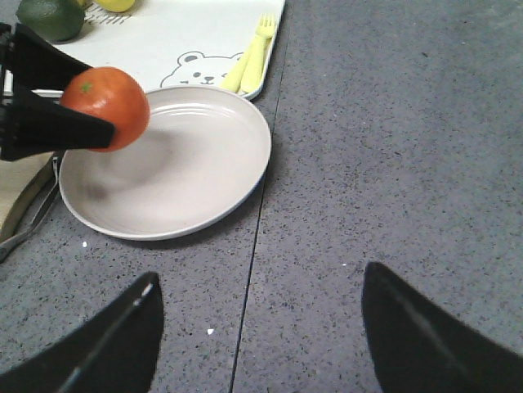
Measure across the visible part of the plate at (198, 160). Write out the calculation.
True span ≈ 19.1 cm
Opposite edges: (88, 225), (253, 106)
Span in the image = √((253 - 88)² + (225 - 106)²) = 203 px
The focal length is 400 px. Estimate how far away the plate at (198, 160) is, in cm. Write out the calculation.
Depth = focal length × true span / span in the image = 400 × 19.1 / 203 = 37.6 cm
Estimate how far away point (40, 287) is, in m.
0.325
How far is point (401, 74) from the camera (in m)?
0.468
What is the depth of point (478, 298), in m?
0.288
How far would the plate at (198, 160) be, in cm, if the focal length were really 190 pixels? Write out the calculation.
Depth = focal length × true span / span in the image = 190 × 19.1 / 203 = 17.9 cm
